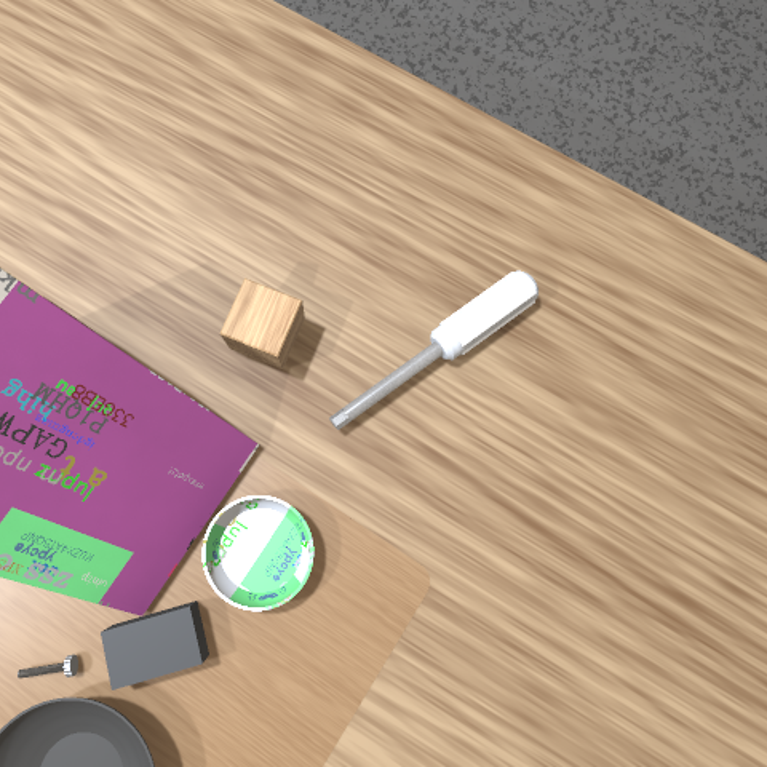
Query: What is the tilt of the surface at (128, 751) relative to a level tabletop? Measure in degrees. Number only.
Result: 33
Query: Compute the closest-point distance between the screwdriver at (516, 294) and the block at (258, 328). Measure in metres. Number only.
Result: 0.045
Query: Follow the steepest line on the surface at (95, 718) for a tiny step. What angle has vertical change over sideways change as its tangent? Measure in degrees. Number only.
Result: 36
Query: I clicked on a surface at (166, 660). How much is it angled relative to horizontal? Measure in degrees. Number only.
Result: 0
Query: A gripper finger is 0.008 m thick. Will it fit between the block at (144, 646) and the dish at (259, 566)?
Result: yes
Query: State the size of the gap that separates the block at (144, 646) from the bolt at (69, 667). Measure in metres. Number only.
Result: 0.024
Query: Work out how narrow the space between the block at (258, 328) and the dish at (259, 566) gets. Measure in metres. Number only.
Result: 0.082
